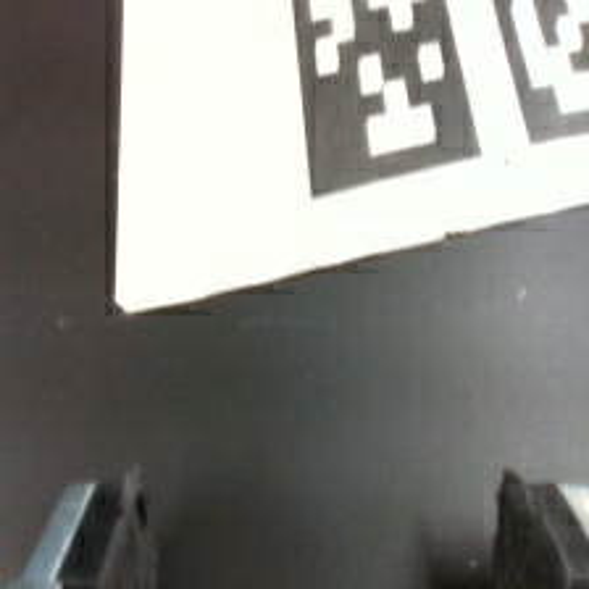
does the camera sit more than 80 millimeters from the spot at 67,298
Return JSON.
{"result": true}
How far is the spot at 177,174 from me, looking through this camera (mm)? A rough figure will do. Return JSON.
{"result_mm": 114}
distance from the marker board at 237,185 to the spot at 574,398 (mm)? A rough figure will do. Return JSON.
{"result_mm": 88}
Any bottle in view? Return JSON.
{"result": false}
